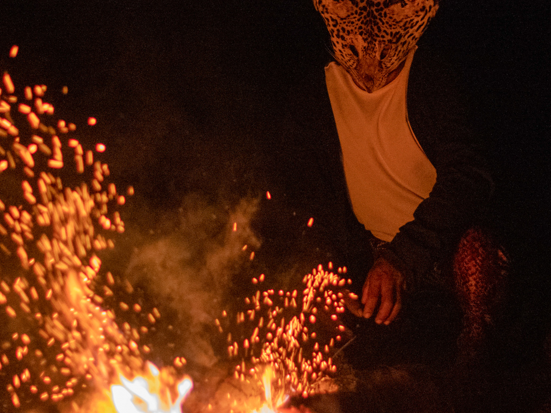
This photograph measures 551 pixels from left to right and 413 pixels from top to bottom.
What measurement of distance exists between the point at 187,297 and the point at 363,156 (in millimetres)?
1706

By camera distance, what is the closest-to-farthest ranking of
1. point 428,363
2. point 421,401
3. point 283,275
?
1. point 421,401
2. point 428,363
3. point 283,275

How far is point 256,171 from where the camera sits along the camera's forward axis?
15.6 ft

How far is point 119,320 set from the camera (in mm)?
4672

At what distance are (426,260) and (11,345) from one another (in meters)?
2.82

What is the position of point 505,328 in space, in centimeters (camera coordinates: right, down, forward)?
(145, 78, 386)

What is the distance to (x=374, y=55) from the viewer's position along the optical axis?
3200 millimetres

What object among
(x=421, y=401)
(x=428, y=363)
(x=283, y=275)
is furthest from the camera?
(x=283, y=275)

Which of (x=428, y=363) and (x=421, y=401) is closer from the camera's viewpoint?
(x=421, y=401)

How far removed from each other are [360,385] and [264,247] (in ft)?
5.68

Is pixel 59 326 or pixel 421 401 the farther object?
pixel 59 326

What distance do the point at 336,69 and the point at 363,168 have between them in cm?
64

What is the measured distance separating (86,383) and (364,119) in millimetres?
2215

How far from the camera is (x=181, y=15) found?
14.5 ft

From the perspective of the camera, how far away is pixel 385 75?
3320 millimetres

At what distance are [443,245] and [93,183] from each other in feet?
8.80

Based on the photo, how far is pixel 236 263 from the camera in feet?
14.9

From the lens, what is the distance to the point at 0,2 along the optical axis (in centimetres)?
427

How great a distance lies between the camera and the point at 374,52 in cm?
319

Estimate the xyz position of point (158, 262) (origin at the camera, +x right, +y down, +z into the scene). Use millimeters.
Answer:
(-798, 389, 4695)

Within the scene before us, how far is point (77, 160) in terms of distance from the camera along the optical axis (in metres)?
4.78

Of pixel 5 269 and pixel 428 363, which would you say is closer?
pixel 428 363

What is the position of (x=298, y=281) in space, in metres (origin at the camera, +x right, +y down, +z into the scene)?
(0.17, 0.50, 4.31)
